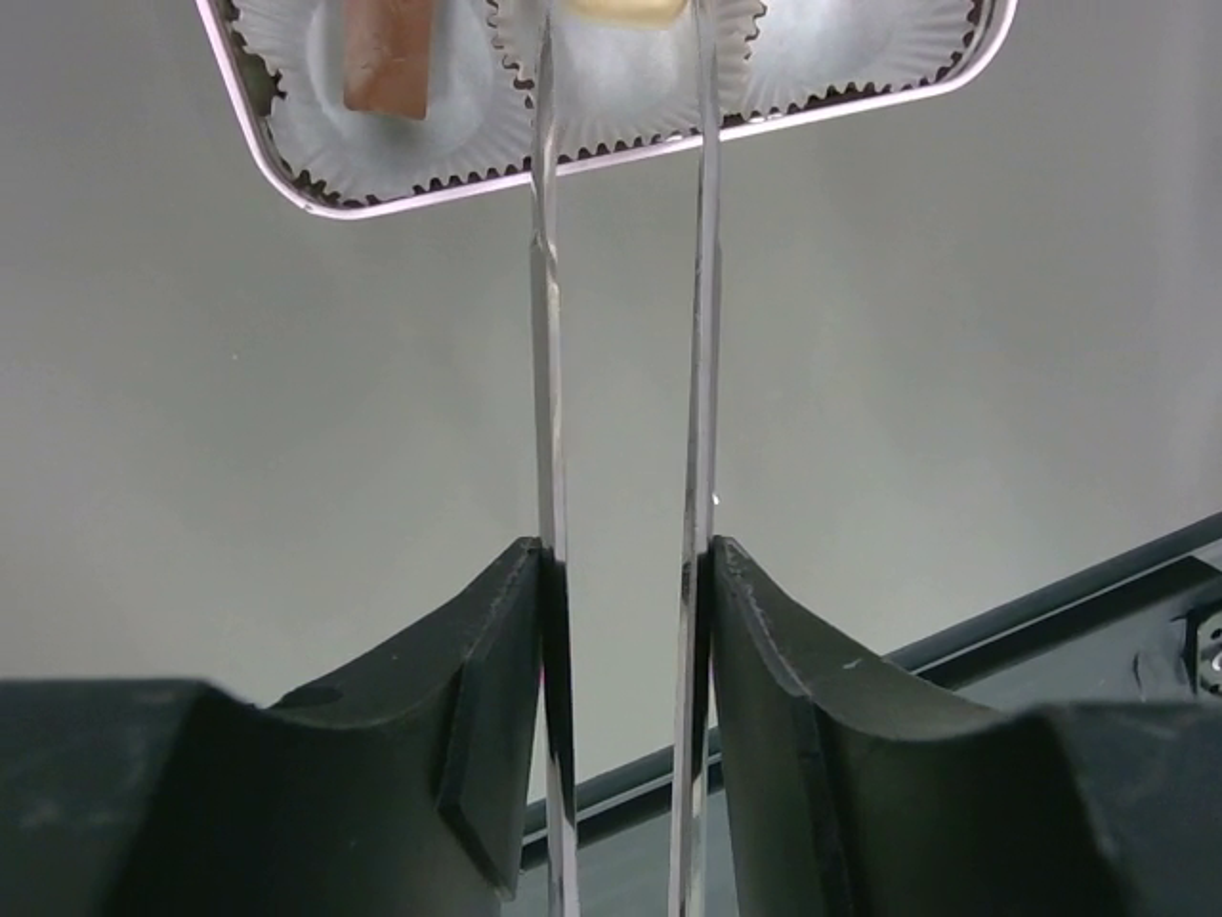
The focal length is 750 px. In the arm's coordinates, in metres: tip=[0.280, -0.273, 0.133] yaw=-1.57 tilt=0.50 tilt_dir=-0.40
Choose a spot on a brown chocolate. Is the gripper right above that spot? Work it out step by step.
Brown chocolate: at (388, 33)
Going straight down, the gripper lands at: (558, 386)
Error right in the picture ≈ -0.040 m
Error up in the picture ≈ 0.102 m
Picture right, in the arm's axes = (cos(yaw), sin(yaw)) = (cos(-1.57), sin(-1.57)) = (0.001, -1.000)
Picture up, in the arm's axes = (-sin(yaw), cos(yaw)) = (1.000, 0.001)
Move = error right × picture right + error up × picture up = -0.040 × (0.001, -1.000) + 0.102 × (1.000, 0.001) = (0.102, 0.040) m
Goal = tip + move = (0.280, -0.273) + (0.102, 0.040) = (0.382, -0.233) m
Length of the move = √(0.102² + 0.040²) = 0.110 m
Lined up (within 0.02 m)? 0.110 ≥ 0.02, so no
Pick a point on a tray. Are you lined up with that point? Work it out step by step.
Tray: at (252, 90)
Going straight down, the gripper lands at: (558, 386)
Error right in the picture ≈ -0.070 m
Error up in the picture ≈ 0.088 m
Picture right, in the arm's axes = (cos(yaw), sin(yaw)) = (cos(-1.57), sin(-1.57)) = (0.001, -1.000)
Picture up, in the arm's axes = (-sin(yaw), cos(yaw)) = (1.000, 0.001)
Move = error right × picture right + error up × picture up = -0.070 × (0.001, -1.000) + 0.088 × (1.000, 0.001) = (0.088, 0.070) m
Goal = tip + move = (0.280, -0.273) + (0.088, 0.070) = (0.368, -0.203) m
Length of the move = √(0.088² + 0.070²) = 0.112 m
Lined up (within 0.02 m)? 0.112 ≥ 0.02, so no
